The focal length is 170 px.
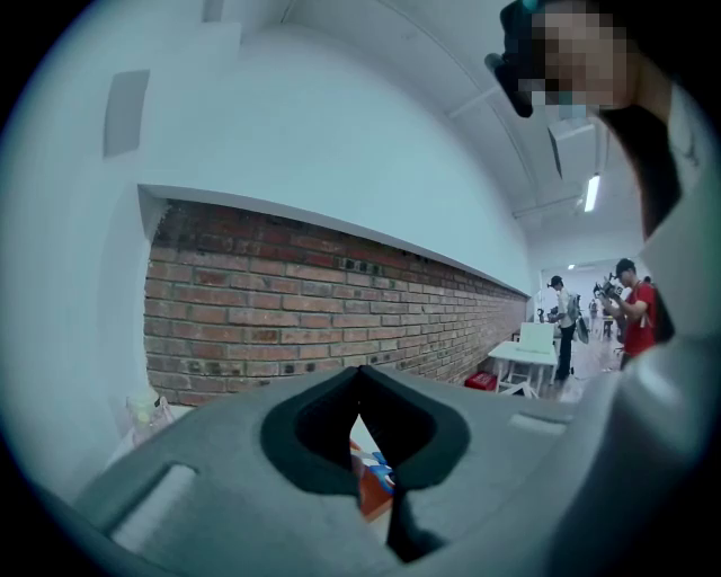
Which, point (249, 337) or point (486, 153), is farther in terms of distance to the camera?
point (486, 153)

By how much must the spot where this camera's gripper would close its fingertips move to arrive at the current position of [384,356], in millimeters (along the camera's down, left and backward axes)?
(285, -108, -671)

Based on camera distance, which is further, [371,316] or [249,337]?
[371,316]

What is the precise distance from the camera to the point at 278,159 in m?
0.424

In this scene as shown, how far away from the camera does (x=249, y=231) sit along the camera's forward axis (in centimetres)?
51.1

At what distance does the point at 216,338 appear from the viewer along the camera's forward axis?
437 millimetres

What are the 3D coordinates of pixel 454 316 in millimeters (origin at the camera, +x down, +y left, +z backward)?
(217, -693, -1153)

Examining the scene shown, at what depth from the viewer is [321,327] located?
0.632 meters

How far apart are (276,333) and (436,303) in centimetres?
91.5

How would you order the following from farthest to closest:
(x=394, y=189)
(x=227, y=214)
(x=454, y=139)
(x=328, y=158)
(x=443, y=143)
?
(x=454, y=139) > (x=443, y=143) > (x=394, y=189) > (x=328, y=158) > (x=227, y=214)

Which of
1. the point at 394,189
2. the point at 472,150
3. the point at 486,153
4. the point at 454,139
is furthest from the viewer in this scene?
the point at 486,153

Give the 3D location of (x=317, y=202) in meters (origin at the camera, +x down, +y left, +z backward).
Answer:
(-0.266, 0.136, -0.493)

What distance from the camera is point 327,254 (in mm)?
661

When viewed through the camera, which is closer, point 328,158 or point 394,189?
point 328,158

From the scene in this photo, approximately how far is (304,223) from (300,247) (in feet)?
0.321

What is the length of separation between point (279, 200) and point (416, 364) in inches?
39.64

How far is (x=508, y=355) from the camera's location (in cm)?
123.0

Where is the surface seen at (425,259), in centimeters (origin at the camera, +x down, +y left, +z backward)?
(-16.5, -39.3, -99.0)

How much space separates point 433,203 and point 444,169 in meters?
0.435

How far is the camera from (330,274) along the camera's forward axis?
66.6 centimetres

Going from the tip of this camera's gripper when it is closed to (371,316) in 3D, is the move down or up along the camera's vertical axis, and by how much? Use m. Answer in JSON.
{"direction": "down", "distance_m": 0.079}

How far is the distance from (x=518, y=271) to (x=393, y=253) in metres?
2.963

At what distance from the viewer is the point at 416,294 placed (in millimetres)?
926

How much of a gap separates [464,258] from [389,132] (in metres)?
0.876

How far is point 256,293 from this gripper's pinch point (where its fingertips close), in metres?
0.543

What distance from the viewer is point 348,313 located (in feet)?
2.286

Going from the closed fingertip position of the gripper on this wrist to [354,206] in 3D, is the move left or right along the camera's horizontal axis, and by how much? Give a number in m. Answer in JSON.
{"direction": "left", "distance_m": 0.030}
